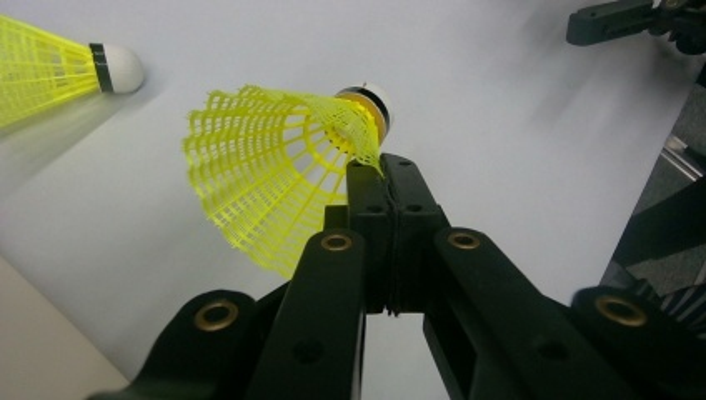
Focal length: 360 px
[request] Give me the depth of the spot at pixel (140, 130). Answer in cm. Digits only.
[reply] 21.4
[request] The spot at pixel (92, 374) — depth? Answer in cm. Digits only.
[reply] 17.2
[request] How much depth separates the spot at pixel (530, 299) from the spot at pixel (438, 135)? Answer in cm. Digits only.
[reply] 18.6
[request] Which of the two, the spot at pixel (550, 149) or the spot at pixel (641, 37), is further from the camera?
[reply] spot at pixel (641, 37)
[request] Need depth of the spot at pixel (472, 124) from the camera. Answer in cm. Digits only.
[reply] 25.4
